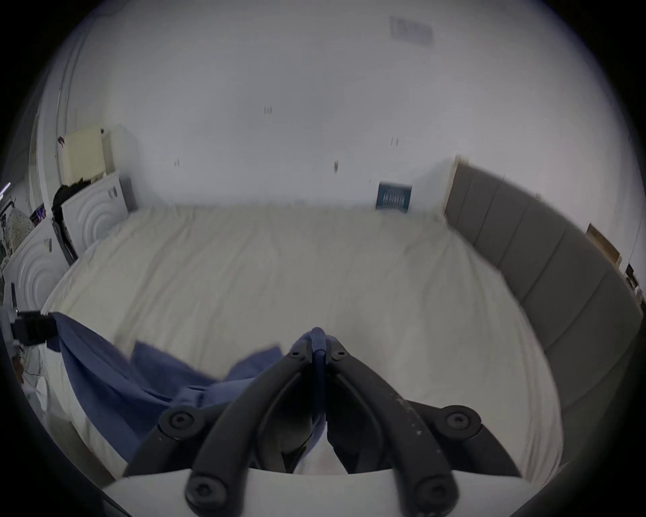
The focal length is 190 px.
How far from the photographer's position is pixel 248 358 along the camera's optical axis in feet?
0.96

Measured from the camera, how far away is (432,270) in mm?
486

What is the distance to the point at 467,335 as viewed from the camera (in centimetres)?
31.0

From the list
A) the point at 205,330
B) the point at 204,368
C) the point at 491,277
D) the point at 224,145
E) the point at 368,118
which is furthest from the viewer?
the point at 224,145

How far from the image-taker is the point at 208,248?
21.71 inches

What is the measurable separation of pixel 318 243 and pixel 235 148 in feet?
2.37

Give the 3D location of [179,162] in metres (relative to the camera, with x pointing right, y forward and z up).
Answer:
(-0.878, 0.856, 0.590)

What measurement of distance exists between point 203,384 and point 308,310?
0.25m

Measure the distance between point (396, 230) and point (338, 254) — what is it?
291 millimetres

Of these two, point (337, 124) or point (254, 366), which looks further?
point (337, 124)

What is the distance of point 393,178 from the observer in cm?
85.8

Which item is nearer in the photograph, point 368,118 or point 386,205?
point 368,118

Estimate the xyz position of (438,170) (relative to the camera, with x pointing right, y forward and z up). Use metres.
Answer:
(0.593, 0.798, 0.453)

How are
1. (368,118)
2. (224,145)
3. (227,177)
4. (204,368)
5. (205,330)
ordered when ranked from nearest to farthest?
(204,368)
(205,330)
(368,118)
(224,145)
(227,177)

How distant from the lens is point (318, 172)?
2.891 ft

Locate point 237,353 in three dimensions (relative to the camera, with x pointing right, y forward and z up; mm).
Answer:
(-155, 297, -171)

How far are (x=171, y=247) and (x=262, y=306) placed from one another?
0.47m

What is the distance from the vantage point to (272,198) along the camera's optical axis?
97.2cm

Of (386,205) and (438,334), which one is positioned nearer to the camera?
(438,334)

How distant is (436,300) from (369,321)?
0.592 feet

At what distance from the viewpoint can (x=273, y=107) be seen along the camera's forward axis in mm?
698

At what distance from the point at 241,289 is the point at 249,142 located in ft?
2.57

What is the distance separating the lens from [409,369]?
0.913 feet
